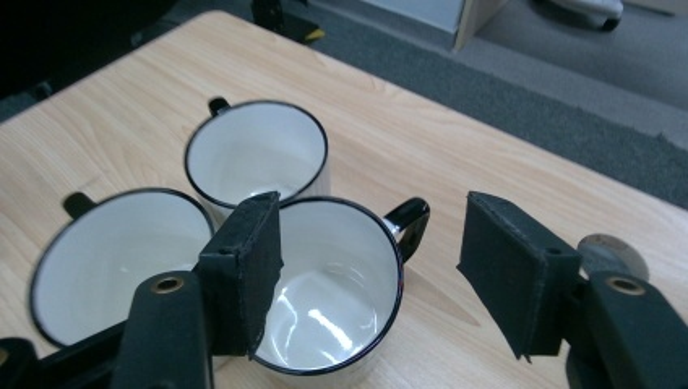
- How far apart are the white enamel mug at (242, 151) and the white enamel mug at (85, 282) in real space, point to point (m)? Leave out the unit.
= 0.119
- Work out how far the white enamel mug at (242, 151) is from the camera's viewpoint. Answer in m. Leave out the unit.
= 0.246
